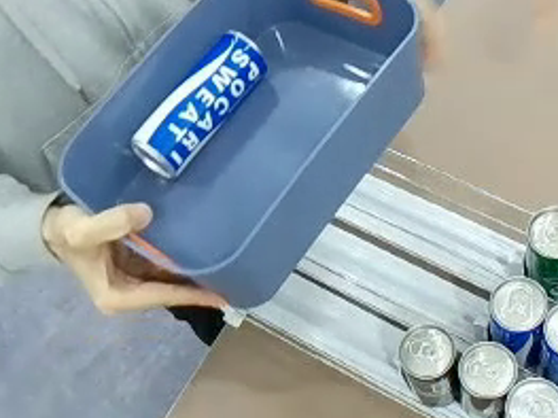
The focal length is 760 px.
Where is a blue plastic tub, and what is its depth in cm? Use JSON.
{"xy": [310, 43], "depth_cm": 70.0}
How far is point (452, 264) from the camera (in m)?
0.827
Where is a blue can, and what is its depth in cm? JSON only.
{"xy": [192, 113], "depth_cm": 63.6}
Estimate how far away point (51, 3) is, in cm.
59.9
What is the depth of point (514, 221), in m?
0.840
